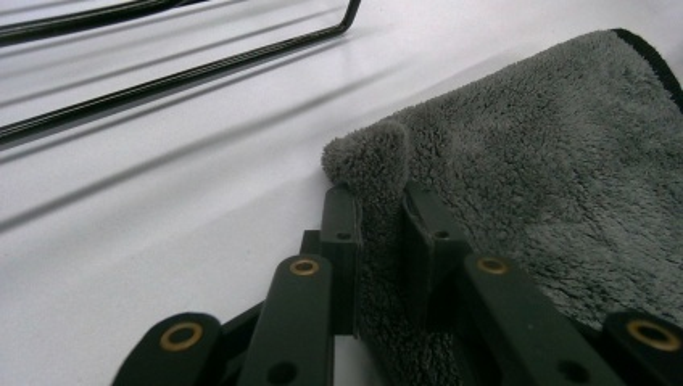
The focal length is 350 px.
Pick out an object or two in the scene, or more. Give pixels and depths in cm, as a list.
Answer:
- towel [550,161]: 11.1 cm

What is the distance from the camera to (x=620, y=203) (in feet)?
0.354

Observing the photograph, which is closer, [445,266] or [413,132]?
[445,266]

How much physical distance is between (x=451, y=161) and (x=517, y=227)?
2.6 cm

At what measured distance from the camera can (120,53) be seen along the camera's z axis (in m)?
0.124

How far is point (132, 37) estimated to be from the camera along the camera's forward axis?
5.03 inches

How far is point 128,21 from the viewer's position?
0.426 feet

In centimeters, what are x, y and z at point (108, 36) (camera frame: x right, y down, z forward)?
(-8.5, -5.7, 12.6)

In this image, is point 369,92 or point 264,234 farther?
point 369,92

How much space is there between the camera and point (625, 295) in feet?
0.302

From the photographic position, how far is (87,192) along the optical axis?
10.3 centimetres

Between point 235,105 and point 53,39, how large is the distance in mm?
65

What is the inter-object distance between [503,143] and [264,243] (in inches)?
3.19

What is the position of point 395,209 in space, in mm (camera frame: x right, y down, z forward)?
(14, 4, 92)

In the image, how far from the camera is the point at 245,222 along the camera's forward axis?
110mm

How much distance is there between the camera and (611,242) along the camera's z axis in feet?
0.327

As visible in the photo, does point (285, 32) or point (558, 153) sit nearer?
point (558, 153)

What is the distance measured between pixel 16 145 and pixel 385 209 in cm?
11.0
